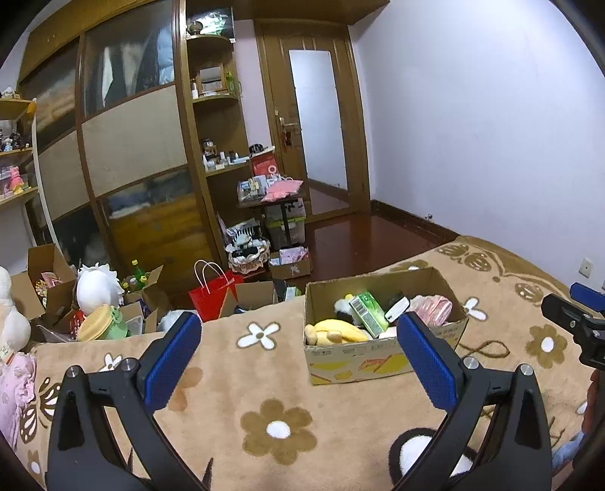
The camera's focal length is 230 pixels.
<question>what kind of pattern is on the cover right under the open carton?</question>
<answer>flowers and butterflies</answer>
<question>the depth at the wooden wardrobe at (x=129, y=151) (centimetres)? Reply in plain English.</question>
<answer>Its depth is about 93.3 cm.</answer>
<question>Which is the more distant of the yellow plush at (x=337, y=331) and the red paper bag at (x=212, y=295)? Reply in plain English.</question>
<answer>The red paper bag sits farther back.</answer>
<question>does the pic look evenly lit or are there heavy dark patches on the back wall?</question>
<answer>The wall is fairly evenly lit, with no heavy dark patches.</answer>
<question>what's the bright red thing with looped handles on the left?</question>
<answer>a red gift or shopping bag</answer>
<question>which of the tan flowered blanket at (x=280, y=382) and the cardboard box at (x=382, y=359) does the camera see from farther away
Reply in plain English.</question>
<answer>The tan flowered blanket is more distant.</answer>
